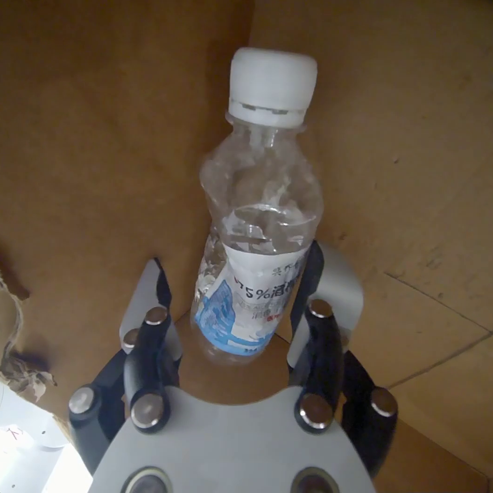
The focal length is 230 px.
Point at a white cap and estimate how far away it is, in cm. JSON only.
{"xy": [273, 84], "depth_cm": 6.7}
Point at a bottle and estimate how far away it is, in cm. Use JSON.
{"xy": [260, 185], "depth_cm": 8.1}
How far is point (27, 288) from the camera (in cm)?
8.0
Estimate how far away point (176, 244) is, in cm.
13.9
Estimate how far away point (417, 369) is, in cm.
13.7
